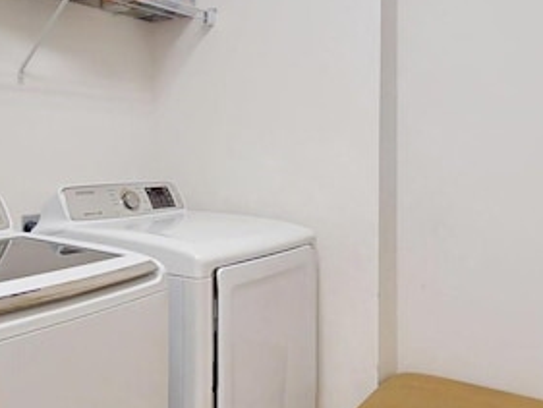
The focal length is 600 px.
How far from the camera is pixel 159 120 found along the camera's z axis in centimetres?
241

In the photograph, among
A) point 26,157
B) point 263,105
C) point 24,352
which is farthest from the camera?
point 263,105

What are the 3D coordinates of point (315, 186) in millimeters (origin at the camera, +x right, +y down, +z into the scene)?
(136, -66, 2067)

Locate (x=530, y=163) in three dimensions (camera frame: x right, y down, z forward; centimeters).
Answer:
(75, -13, 194)

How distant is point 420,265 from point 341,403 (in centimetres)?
51

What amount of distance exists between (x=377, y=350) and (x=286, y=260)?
445 millimetres

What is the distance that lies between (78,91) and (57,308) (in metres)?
1.18

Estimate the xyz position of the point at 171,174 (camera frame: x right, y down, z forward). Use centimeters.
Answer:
(-41, -12, 239)

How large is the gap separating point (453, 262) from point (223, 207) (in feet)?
2.61

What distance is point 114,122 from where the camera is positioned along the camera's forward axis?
2.20 metres

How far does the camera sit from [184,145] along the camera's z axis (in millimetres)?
2346

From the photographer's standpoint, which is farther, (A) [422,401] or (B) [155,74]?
(B) [155,74]

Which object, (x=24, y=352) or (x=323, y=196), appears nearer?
(x=24, y=352)

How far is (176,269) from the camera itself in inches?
57.9

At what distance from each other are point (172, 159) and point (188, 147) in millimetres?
93

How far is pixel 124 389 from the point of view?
3.99 ft

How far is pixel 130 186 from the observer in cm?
197

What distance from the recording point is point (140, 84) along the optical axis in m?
2.33

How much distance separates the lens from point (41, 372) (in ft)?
3.32

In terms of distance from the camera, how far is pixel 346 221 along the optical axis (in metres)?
2.02

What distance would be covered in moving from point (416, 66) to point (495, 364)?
3.14 ft

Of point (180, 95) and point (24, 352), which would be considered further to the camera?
point (180, 95)

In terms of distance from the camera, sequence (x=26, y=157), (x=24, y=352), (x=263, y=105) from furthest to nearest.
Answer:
(x=263, y=105) → (x=26, y=157) → (x=24, y=352)
